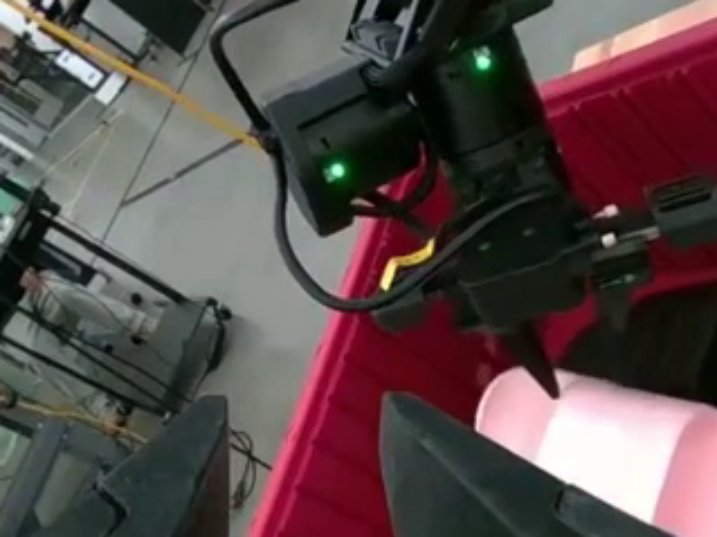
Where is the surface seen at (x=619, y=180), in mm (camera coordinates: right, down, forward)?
(171, -58, 525)

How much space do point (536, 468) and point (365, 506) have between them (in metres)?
0.44

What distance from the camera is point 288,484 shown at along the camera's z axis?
0.47 m

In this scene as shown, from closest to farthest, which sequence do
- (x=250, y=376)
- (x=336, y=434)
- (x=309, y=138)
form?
(x=309, y=138)
(x=336, y=434)
(x=250, y=376)

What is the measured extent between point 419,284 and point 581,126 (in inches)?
6.95

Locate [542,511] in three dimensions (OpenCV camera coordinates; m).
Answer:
(0.017, 0.023, 0.072)

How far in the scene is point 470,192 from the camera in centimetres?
37.7

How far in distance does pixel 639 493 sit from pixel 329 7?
4.06m

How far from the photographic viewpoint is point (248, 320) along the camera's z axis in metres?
2.96

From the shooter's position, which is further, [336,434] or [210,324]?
[210,324]

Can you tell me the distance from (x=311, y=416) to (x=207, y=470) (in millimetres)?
417

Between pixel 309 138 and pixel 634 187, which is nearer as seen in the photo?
pixel 309 138

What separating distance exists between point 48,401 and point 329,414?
2.78 meters

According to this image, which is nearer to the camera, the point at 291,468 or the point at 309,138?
the point at 309,138

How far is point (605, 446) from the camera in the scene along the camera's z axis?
44.2 cm

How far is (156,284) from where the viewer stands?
3.25 metres

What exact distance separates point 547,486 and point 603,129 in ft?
1.47

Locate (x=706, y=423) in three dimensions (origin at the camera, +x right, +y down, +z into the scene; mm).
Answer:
(184, 84, 425)

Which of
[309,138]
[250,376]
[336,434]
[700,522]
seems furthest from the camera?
[250,376]

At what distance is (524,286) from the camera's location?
1.187 feet

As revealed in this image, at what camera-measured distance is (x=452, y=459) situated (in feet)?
0.28

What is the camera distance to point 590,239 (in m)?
0.38

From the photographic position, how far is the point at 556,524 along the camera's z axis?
2.72 inches
